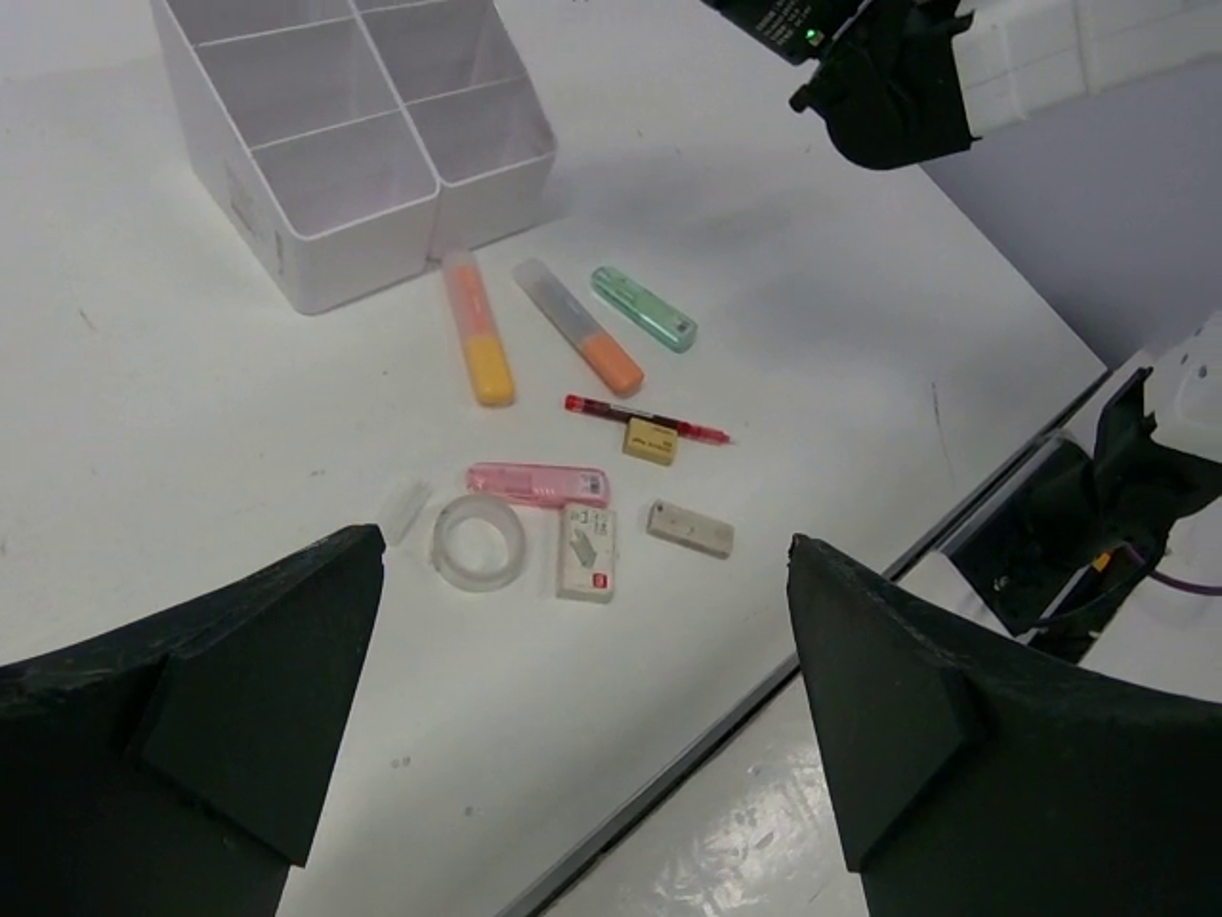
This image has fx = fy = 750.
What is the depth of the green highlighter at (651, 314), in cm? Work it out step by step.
Actual size ≈ 8.7 cm
Endpoints: (592, 275), (694, 343)
Size in pixels = √((694 − 592)² + (343 − 275)²) = 123 px
Depth = focal length × actual size / size in pixels = 750 × 8.7 / 123 = 53.0 cm
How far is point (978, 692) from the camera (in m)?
0.07
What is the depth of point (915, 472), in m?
0.56
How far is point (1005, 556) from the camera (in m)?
0.54
